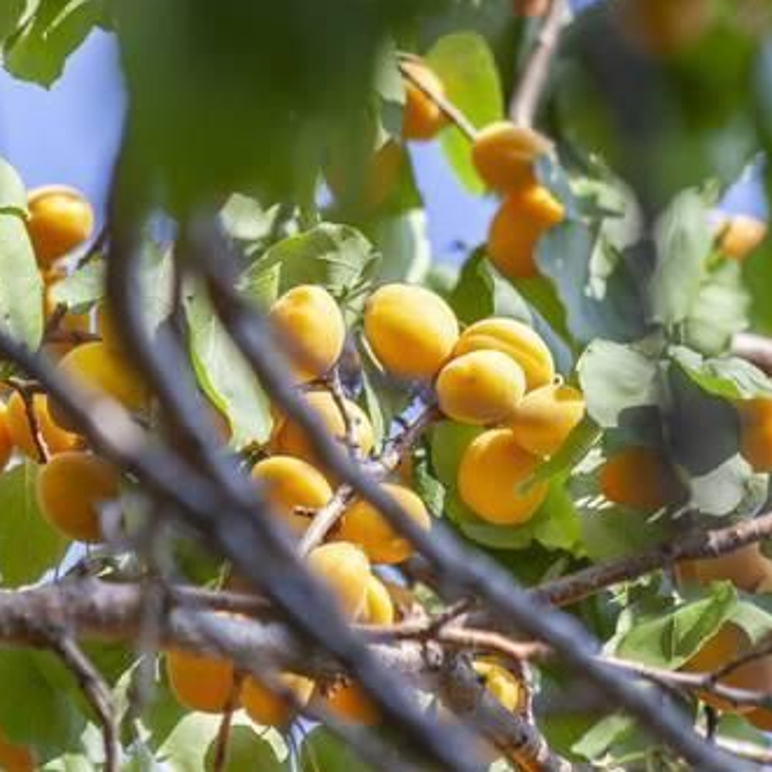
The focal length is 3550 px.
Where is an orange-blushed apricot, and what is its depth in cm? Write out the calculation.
Pixel: (500, 479)
Opposite edges: (479, 437), (521, 523)
Size in the image = √((521 − 479)² + (523 − 437)²) = 96 px
Real size ≈ 4.8 cm
Depth = focal length × real size / size in the image = 3550 × 4.8 / 96 = 177.5 cm
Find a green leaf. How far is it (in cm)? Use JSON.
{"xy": [17, 525], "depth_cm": 180.8}
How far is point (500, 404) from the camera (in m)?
1.748
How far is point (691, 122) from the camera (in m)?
1.092
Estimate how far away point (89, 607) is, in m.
1.396
